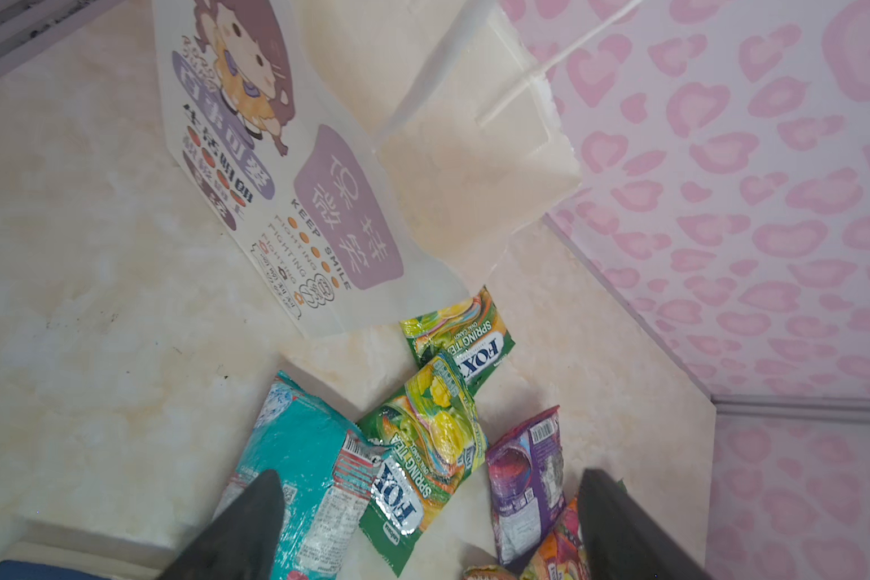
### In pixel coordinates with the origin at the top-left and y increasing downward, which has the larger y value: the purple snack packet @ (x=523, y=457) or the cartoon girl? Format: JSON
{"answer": "the purple snack packet"}

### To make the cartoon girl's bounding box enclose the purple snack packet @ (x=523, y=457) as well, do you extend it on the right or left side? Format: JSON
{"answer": "right"}

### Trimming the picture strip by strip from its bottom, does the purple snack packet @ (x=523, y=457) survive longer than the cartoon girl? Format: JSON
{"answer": "no"}

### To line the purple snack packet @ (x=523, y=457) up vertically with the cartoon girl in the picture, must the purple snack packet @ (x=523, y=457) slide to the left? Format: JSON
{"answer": "yes"}

